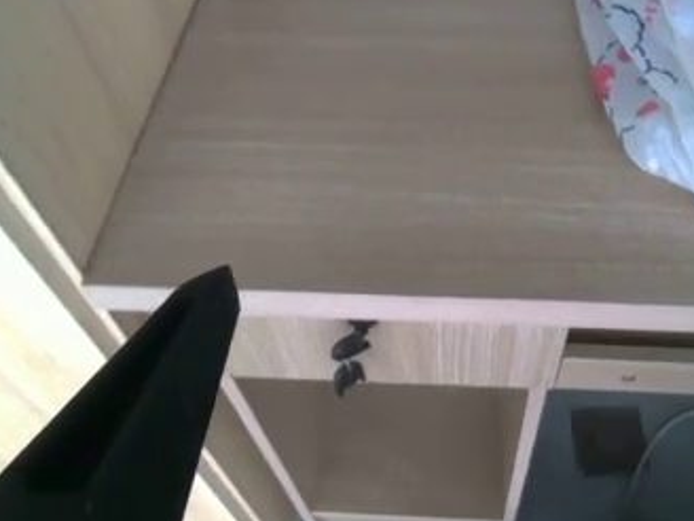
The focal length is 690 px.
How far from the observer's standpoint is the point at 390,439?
3.283 feet

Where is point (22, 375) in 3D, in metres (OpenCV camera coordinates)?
(-0.238, 0.087, 0.546)

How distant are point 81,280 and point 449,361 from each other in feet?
0.842

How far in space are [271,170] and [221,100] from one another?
0.090m

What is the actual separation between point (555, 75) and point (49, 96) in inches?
14.15

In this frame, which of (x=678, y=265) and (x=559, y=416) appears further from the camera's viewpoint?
(x=559, y=416)

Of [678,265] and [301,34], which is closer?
[678,265]

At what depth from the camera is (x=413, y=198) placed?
48.3cm

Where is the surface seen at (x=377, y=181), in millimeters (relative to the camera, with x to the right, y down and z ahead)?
(23, -54, 496)

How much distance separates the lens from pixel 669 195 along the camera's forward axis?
46.3 centimetres

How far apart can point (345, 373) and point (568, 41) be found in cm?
33.3

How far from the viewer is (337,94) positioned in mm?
557

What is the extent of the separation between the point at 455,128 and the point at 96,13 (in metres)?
0.251

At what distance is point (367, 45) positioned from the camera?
23.36 inches

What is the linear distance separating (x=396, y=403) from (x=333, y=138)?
1.966 ft

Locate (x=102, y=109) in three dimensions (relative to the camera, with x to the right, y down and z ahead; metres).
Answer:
(-0.157, -0.098, 0.491)

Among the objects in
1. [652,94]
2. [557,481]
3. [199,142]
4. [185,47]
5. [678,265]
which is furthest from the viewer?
[557,481]

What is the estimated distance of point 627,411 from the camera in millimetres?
1098

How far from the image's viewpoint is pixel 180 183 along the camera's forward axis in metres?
0.511

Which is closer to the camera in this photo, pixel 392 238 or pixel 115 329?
pixel 392 238

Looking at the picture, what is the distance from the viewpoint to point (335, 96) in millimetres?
556

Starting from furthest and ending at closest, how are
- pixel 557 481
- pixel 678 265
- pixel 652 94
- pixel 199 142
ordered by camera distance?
pixel 557 481, pixel 199 142, pixel 652 94, pixel 678 265

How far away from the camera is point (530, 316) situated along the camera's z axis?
428mm
